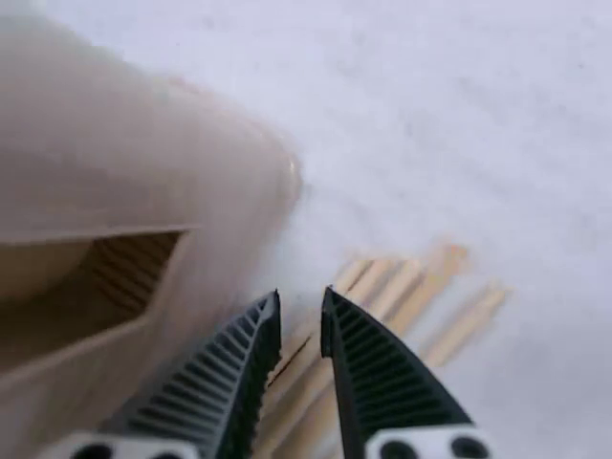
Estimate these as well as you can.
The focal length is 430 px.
The z-distance from the camera to the spot at pixel (x=606, y=111) is 128 millimetres.
The z-distance from the camera to the spot at pixel (x=370, y=250) is 145 millimetres.
The z-distance from the camera to the chopsticks at (x=421, y=288) is 141 millimetres.
The z-distance from the camera to the spot at pixel (x=591, y=153) is 129 millimetres.
The z-distance from the camera to the spot at pixel (x=522, y=244) is 134 millimetres.
The z-distance from the camera to the spot at pixel (x=529, y=357) is 133 millimetres.
The spot at pixel (x=372, y=207) is at a depth of 145 millimetres.
The distance between the lens and the spot at pixel (x=598, y=114) is 128 millimetres.
